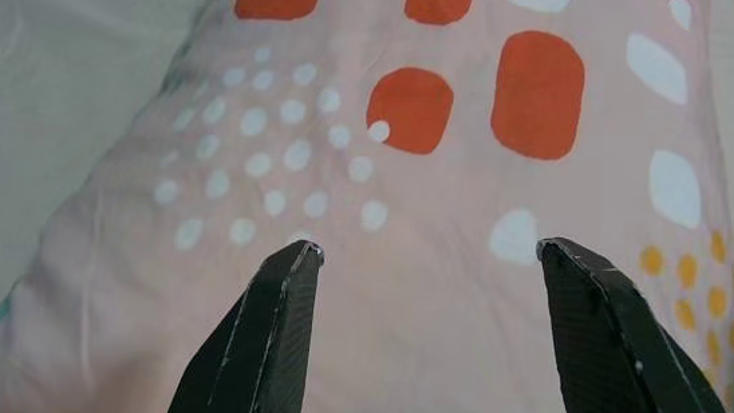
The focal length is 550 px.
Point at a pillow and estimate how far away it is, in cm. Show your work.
Pixel: (427, 134)
Opposite edges: (70, 200), (725, 200)
Apparent size = 725 - 70 = 655 px
True size ~ 32.2 cm
Distance from the camera = focal length * true size / apparent size = 550 * 32.2 / 655 = 27.0 cm
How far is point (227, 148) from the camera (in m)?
0.27
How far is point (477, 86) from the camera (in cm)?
27.2
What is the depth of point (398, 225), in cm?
24.4
